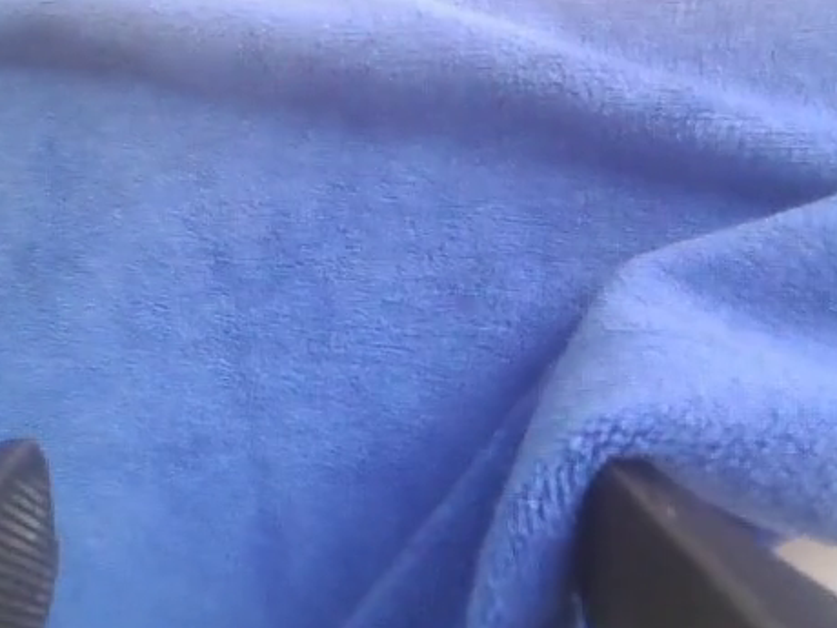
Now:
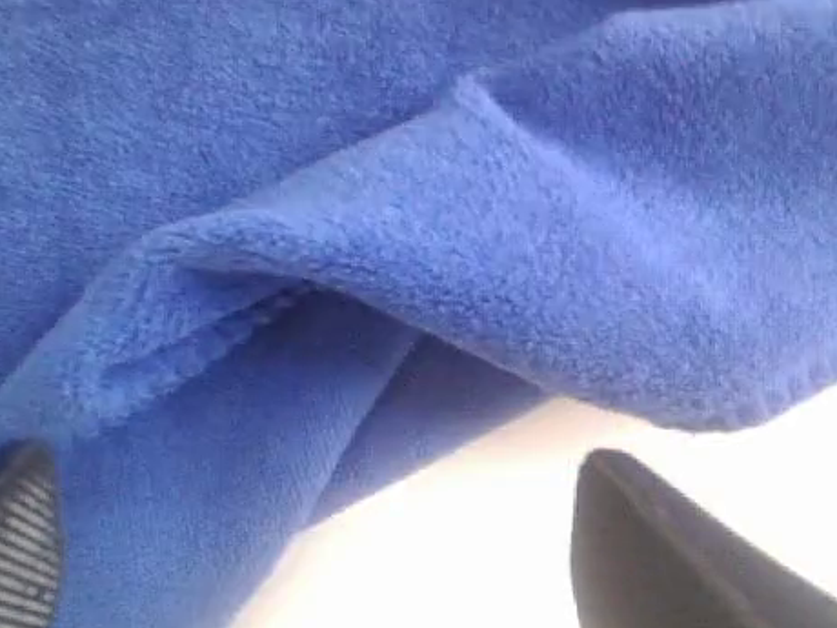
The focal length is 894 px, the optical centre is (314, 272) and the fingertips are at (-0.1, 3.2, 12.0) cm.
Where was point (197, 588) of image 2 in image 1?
out of view
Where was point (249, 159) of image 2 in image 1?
[392, 383]
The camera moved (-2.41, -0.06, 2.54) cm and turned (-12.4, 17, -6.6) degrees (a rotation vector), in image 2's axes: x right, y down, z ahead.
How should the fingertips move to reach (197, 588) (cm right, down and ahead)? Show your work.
In image 1: out of view, so can't triangulate
Depth ≈ 14.6 cm
Right of the camera = (x − centre x) × depth ÷ focal length = (197 − 314) × 14.6 ÷ 894 = -1.9 cm
Down from the camera = (y − centre y) × depth ÷ focal length = (588 − 272) × 14.6 ÷ 894 = 5.2 cm
Offset = (right, down, depth) − fingertips = (-1.9, 5.2, 14.6) − (-0.1, 3.2, 12.0) = (-1.8, 2.0, 2.6) cm
Between the fingers? no
